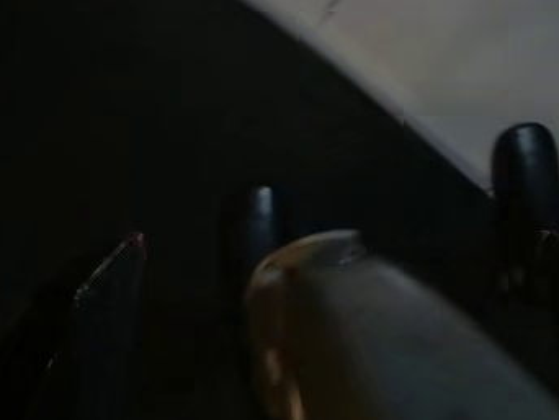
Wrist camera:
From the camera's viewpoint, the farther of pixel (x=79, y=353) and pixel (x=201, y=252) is pixel (x=201, y=252).
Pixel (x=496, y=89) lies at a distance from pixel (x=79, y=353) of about 56.0 centimetres.
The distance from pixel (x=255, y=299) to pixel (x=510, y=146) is 35.6 centimetres.
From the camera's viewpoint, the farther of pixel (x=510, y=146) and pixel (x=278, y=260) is pixel (x=510, y=146).
